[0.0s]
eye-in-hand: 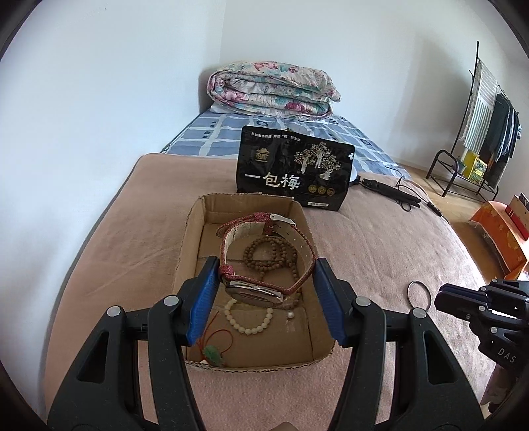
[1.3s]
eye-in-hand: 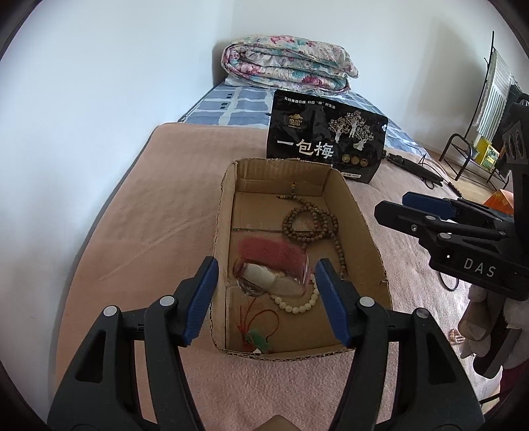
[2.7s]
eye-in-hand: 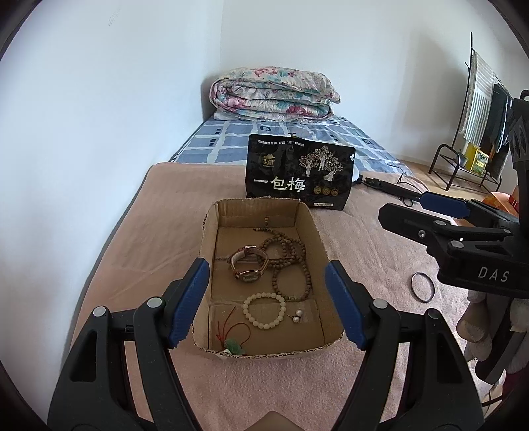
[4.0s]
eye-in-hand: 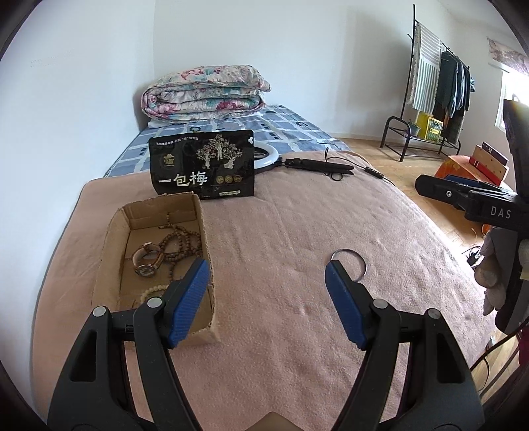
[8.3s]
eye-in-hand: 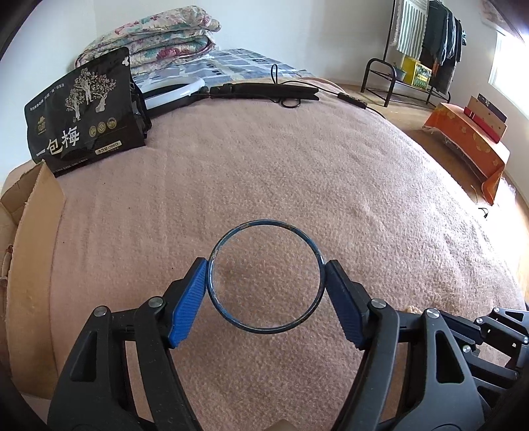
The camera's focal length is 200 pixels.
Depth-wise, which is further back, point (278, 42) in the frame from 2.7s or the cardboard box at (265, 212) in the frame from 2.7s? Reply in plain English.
Point (278, 42) in the frame from 2.7s is more distant.
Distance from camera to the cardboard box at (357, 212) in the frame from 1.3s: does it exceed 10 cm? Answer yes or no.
Yes
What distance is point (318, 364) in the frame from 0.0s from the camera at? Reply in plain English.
Roughly 19.4 cm from the viewpoint.
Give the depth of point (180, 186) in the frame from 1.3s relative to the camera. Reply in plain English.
About 33.5 cm from the camera.
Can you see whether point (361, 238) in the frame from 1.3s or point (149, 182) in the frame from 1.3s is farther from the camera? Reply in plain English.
Point (149, 182) in the frame from 1.3s, by depth.
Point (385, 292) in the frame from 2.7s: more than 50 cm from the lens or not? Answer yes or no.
No
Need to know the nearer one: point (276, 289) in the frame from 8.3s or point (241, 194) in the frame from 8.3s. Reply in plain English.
I'd say point (276, 289) in the frame from 8.3s.
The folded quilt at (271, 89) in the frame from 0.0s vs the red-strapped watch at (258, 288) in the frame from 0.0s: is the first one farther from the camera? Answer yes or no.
Yes
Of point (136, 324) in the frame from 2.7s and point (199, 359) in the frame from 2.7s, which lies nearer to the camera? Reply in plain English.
Point (136, 324) in the frame from 2.7s sits closer.
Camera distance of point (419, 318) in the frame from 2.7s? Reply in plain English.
Approximately 6.1 cm.
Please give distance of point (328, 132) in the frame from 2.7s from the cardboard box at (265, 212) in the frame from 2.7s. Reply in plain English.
83.6 cm or so.
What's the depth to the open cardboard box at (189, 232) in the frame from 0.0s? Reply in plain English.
28.0 cm.
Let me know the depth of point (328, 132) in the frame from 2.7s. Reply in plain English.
It's 102.2 cm away.
